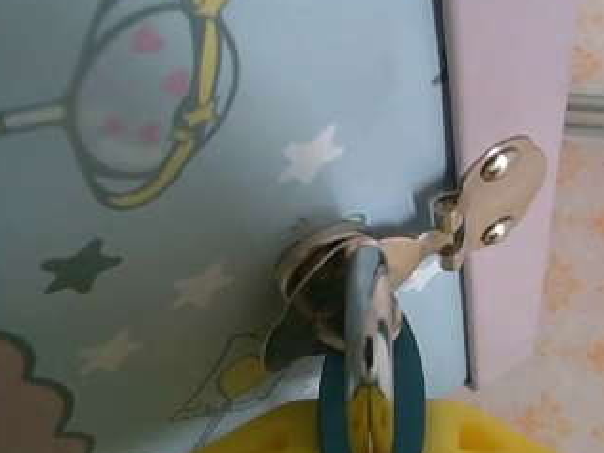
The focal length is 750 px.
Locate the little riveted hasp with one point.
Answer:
[494, 188]

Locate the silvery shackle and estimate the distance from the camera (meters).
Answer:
[369, 295], 0.078 meters

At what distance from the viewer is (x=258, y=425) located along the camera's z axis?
87 millimetres

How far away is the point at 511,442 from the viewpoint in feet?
0.26

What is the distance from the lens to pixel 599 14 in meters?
0.69

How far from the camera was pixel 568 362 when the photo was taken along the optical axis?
28.14 inches

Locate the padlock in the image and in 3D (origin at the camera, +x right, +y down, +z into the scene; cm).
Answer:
(400, 402), at (1.1, 1.8, 8.0)
